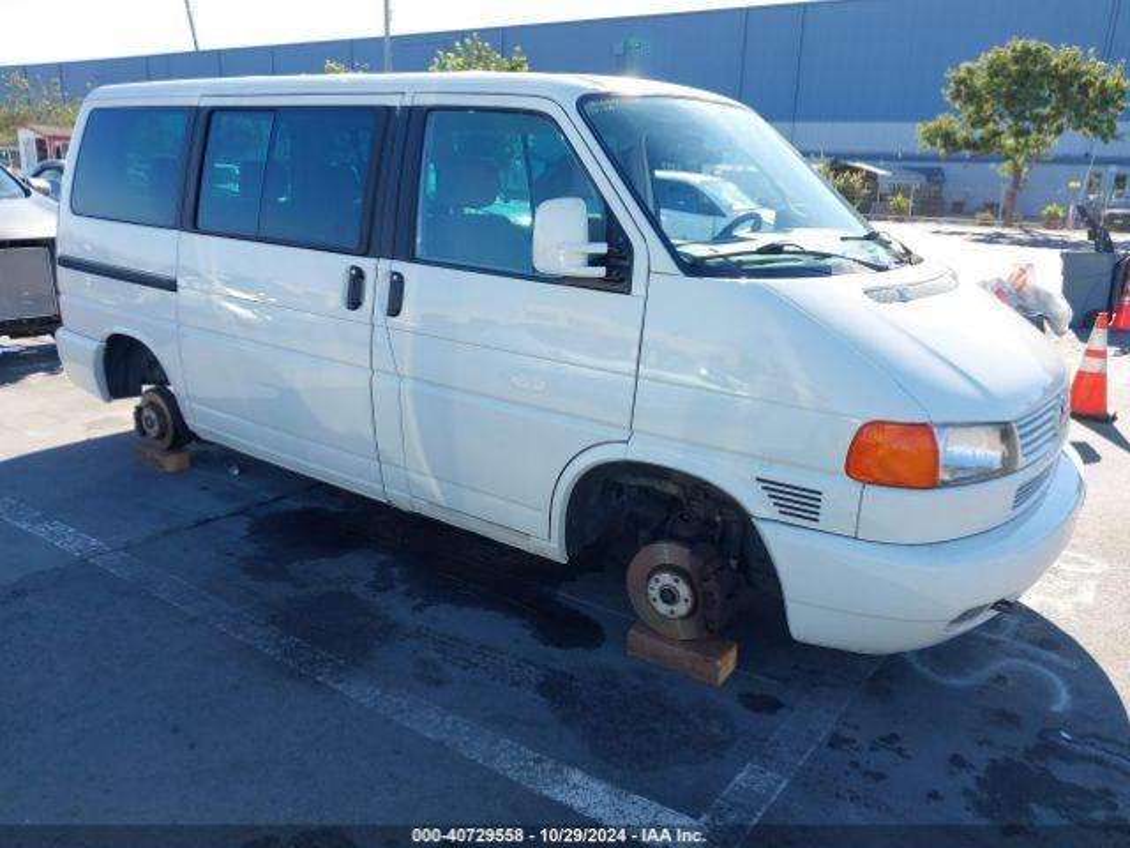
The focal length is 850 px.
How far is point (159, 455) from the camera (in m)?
5.348
